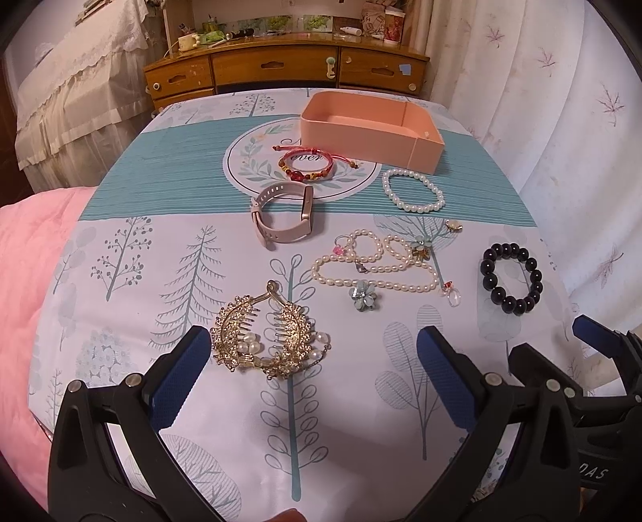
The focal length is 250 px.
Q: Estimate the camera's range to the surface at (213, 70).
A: 72.6 centimeters
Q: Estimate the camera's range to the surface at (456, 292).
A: 19.1 centimeters
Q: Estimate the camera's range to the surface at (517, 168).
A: 38.6 centimeters
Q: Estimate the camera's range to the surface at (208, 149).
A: 30.4 centimeters
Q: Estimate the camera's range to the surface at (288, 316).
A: 17.8 centimeters
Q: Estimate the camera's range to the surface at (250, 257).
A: 20.6 centimeters
